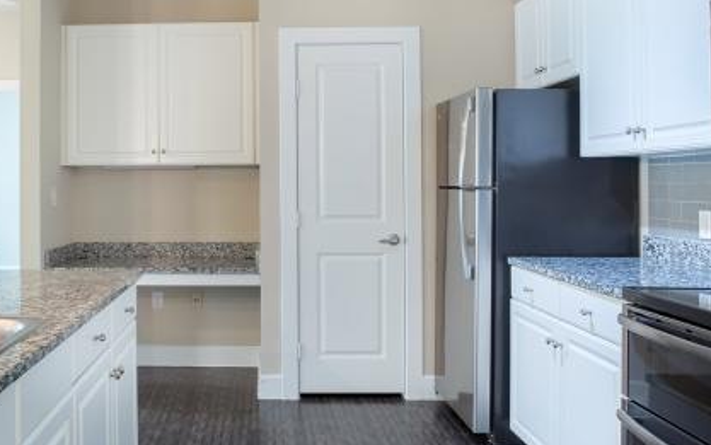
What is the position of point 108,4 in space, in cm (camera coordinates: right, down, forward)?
(-172, -152, 412)

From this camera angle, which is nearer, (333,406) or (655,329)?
(655,329)

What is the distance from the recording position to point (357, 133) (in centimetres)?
376

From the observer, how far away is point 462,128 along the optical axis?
10.8 feet

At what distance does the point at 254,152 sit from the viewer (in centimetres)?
403

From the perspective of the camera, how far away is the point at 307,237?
3.72 meters

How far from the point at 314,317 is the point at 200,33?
6.36 feet

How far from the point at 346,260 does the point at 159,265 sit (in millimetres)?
1233

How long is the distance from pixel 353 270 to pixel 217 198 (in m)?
1.19

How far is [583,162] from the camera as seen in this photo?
10.5 feet

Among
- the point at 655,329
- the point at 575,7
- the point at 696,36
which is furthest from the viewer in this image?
the point at 575,7

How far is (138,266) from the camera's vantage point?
13.2 ft

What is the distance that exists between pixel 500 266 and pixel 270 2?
1.95m

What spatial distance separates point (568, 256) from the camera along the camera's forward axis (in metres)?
3.18

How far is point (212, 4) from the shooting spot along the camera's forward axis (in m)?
4.24

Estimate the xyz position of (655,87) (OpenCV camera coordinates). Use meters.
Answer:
(1.08, -0.50, 2.60)

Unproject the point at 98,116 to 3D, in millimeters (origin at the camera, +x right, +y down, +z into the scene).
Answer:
(-1683, -691, 3882)

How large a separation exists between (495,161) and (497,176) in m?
0.07

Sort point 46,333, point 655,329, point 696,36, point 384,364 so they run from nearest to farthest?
point 46,333, point 655,329, point 696,36, point 384,364

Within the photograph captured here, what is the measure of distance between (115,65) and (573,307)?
299cm

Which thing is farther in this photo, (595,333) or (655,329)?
(595,333)

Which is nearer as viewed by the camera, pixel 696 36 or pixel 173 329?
pixel 696 36

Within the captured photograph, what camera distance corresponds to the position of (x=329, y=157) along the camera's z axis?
12.3 ft
